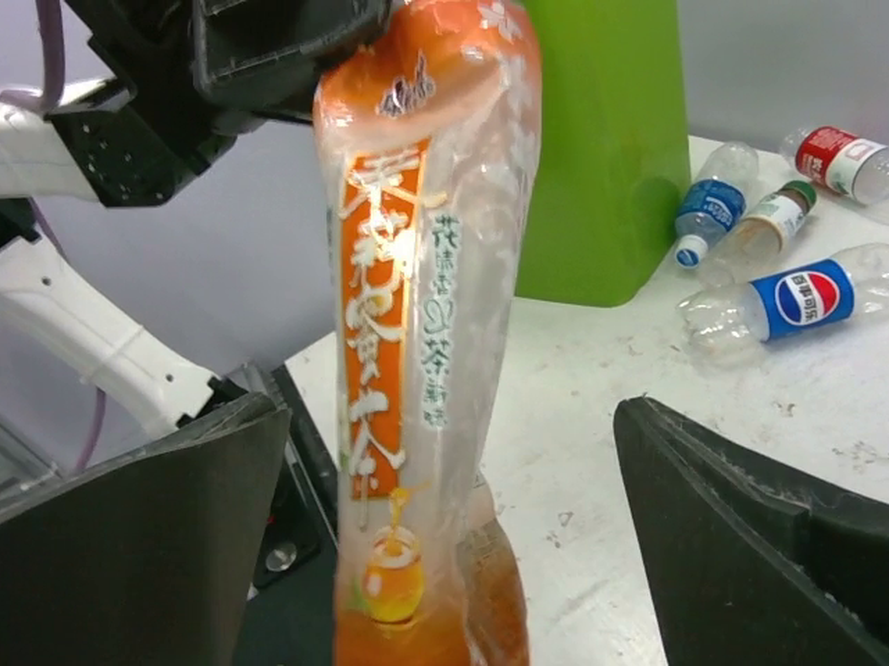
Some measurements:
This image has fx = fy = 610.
The separation between the fingertips and the orange label seen at x=381, y=183 measures 5.5 cm.
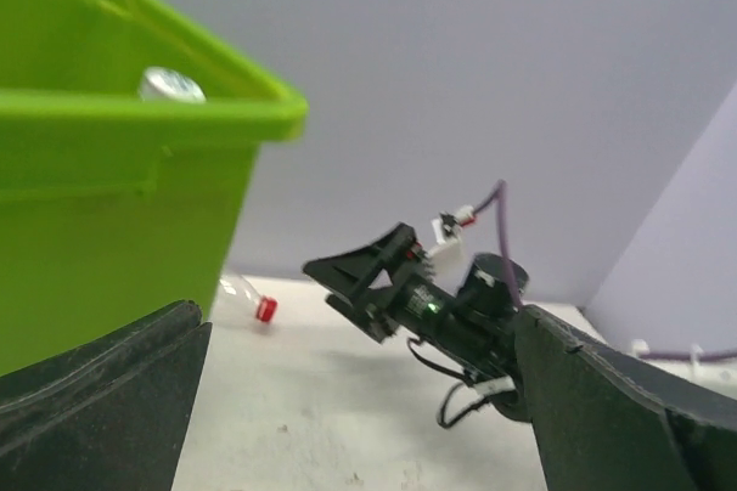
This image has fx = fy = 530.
The separation between the fingertips and the tall lime-green plastic bin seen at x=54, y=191 measures 16.0 cm.
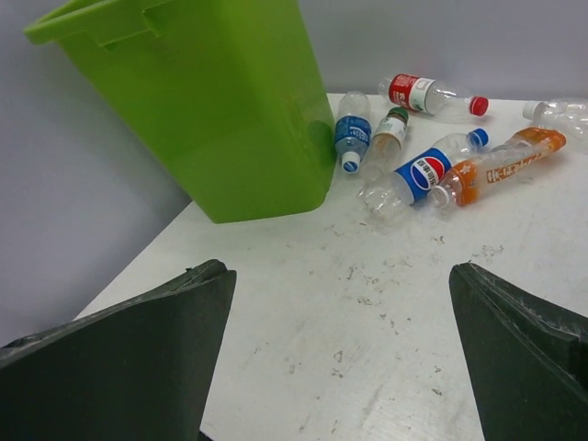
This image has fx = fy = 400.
The separation between the fingertips and the tall lime-green plastic bin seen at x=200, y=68 measures 43.6 cm.
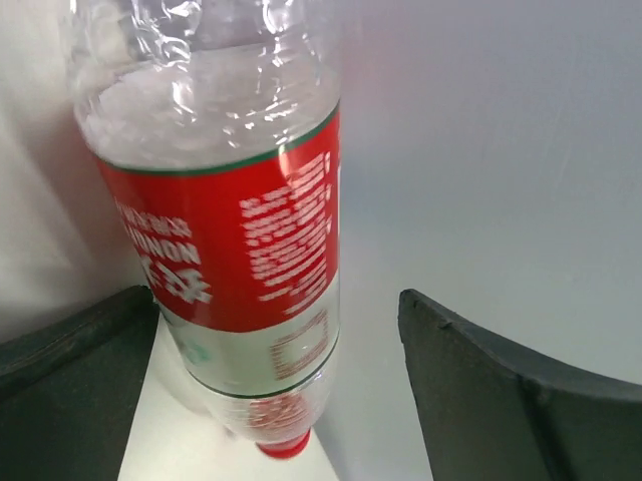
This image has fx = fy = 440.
The separation between the fingertips and the plastic bottle measures 8.1 cm.
